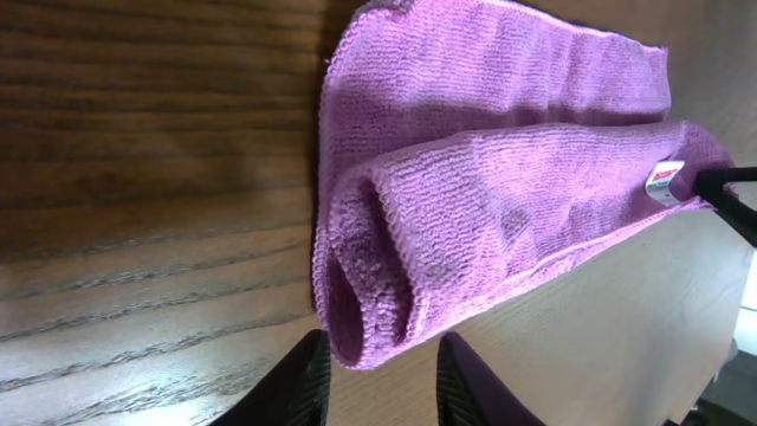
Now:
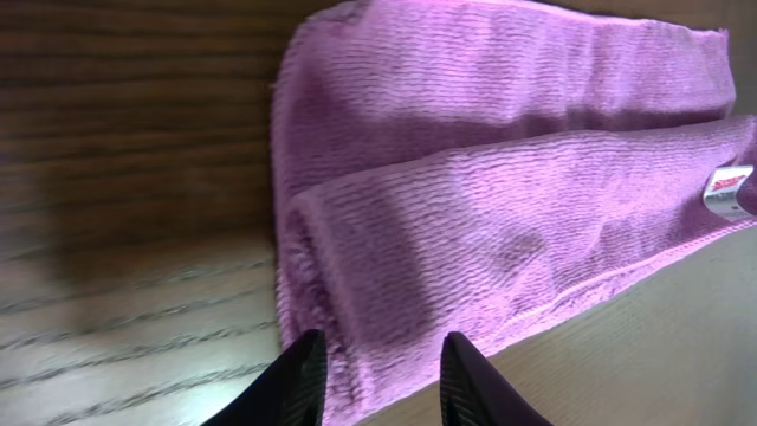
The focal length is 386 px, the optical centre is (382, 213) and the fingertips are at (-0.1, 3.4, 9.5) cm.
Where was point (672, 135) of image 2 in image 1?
[627, 132]
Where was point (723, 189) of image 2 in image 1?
[660, 180]
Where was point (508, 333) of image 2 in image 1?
[498, 292]
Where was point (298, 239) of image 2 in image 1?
[344, 201]
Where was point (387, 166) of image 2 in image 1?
[426, 142]
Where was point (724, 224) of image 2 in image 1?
[662, 208]
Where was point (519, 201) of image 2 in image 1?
[513, 181]
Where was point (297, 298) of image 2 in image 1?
[340, 252]
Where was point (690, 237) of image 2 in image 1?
[637, 218]
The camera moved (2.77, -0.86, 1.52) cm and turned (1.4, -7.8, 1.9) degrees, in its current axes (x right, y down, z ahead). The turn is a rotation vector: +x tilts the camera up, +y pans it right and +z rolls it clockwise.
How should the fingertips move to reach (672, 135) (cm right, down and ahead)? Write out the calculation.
Same point in image 1: (627, 132)
Lens distortion: small
With the camera's turn undone = (627, 132) rotated by (-1.4, 7.8, -1.9) degrees = (703, 124)
Shift in x = 703 − 672 = 31 px
Pixels from centre = 703 − 382 = 321 px
Depth = (focal length × move right − pixels from centre × move ahead) / shift = (386 × 2.77 − 321 × 1.52) / 31 = (1069.22 − 487.92) / 31 = 581.3 / 31 = 18.8 cm
Right of the camera ≈ 14.4 cm
Down from the camera ≈ -3.9 cm
Offset = (right, down, depth) − fingertips = (14.4, -3.9, 18.8) − (-0.1, 3.4, 9.5) = (14.5, -7.3, 9.3) cm
Is that point where the fingertips would close? no
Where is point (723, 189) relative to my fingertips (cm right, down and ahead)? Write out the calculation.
Same point in image 1: (660, 180)
Lens distortion: small
With the camera's turn undone = (660, 180) rotated by (-1.4, 7.8, -1.9) degrees = (747, 175)
Shift in x = 747 − 723 = 24 px
Pixels from centre = 747 − 382 = 365 px
Depth = (focal length × move right − pixels from centre × move ahead) / shift = (386 × 2.77 − 365 × 1.52) / 24 = (1069.22 − 554.8) / 24 = 514.42 / 24 = 21.4 cm
Right of the camera ≈ 19.2 cm
Down from the camera ≈ -1.3 cm
Offset = (right, down, depth) − fingertips = (19.2, -1.3, 21.4) − (-0.1, 3.4, 9.5) = (19.3, -4.7, 11.9) cm
Is that point where the fingertips would close? no
